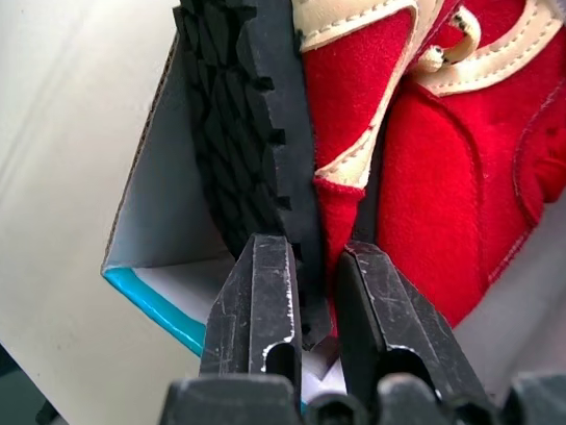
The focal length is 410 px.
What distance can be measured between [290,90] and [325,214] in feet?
0.091

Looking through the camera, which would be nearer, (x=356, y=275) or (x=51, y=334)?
(x=356, y=275)

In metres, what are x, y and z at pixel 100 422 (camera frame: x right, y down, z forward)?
(-0.117, 0.135, 0.256)

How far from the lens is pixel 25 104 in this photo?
271mm

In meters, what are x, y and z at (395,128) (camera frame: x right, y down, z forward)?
(0.033, -0.025, 0.123)

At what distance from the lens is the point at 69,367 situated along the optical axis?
26.5 cm

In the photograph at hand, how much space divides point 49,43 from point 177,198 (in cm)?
20.3

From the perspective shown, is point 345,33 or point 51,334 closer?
point 345,33

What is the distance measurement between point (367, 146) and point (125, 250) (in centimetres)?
7.7

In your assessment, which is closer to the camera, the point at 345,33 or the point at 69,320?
the point at 345,33

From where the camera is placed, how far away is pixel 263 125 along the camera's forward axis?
0.291ft

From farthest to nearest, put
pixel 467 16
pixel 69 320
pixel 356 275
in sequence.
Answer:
1. pixel 69 320
2. pixel 467 16
3. pixel 356 275

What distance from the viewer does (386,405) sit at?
4.8 cm

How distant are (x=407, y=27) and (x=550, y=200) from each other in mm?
77

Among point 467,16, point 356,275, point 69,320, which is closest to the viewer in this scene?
point 356,275

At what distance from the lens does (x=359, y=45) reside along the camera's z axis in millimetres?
83

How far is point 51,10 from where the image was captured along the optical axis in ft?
0.850

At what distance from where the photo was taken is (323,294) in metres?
0.101

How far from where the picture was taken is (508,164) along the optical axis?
0.119 m

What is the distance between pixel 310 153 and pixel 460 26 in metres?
0.059

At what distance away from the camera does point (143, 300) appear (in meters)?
0.118

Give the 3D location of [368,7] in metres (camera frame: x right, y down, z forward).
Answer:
(0.017, -0.040, 0.081)

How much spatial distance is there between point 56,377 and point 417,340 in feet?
0.931
